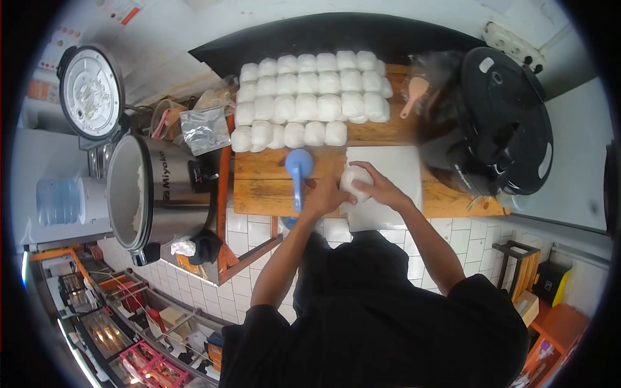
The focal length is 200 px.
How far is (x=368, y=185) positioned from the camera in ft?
1.481

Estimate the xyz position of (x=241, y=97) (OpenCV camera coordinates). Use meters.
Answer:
(-0.284, -0.356, 0.668)

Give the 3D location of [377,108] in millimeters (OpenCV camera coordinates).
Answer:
(203, -266, 595)

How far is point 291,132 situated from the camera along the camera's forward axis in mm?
676

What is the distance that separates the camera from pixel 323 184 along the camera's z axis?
1.483 feet

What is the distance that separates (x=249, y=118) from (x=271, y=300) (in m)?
0.584

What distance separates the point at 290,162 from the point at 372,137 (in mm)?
295

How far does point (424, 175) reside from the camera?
0.640m

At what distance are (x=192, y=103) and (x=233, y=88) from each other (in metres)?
0.215

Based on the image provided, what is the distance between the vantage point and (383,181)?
0.452 metres

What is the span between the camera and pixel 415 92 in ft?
1.992

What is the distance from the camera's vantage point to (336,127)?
65.2cm

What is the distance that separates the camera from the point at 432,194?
0.634 metres

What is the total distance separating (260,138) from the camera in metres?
0.641

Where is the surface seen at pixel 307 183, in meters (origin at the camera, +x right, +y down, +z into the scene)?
(-0.028, -0.020, 0.674)
